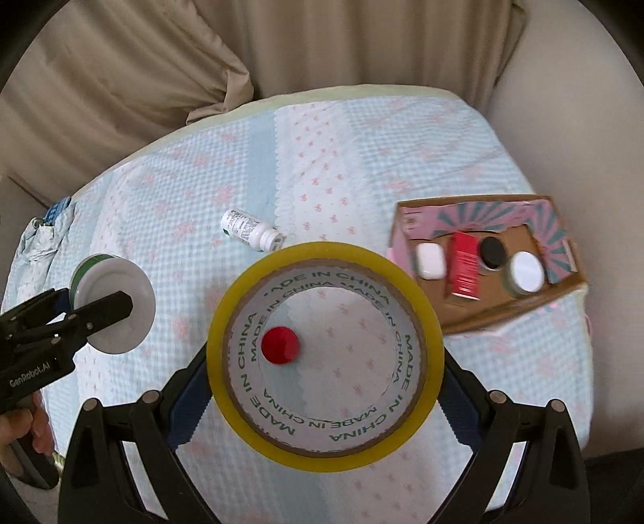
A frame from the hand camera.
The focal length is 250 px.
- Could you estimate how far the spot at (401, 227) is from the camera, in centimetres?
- 29.0 cm
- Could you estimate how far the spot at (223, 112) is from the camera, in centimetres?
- 58.8 cm
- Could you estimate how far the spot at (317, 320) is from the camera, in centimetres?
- 35.0 cm
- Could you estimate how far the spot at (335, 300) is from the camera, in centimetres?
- 35.9 cm
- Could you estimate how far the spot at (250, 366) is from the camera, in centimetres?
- 10.0 cm
